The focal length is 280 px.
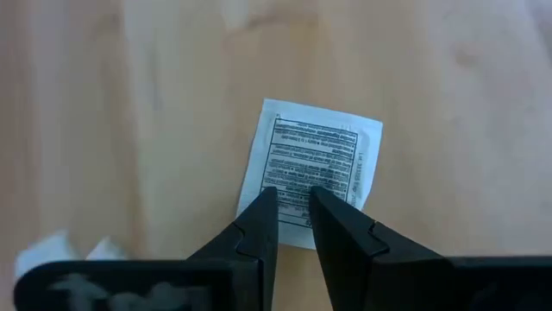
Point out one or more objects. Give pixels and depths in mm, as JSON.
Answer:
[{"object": "packet", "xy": [312, 168], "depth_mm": 109}]

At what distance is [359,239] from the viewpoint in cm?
6.7

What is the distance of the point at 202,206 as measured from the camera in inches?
4.31

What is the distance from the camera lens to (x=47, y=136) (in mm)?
116

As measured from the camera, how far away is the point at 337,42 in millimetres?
117

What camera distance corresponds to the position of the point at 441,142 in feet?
0.358

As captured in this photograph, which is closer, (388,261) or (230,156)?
(388,261)

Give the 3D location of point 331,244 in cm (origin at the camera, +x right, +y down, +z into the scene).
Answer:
(1.7, 2.7, 8.5)

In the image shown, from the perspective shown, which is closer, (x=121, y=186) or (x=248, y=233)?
(x=248, y=233)

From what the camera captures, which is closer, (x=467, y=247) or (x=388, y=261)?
(x=388, y=261)

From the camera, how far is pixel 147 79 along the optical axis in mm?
118

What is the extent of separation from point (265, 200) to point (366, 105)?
57 mm

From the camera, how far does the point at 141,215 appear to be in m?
0.110

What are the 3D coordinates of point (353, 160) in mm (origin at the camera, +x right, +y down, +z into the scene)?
(30, 2, 109)

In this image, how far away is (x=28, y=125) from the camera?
117 mm

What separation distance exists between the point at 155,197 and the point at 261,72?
0.066m

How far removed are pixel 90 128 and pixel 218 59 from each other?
0.060m

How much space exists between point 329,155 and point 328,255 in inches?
1.50
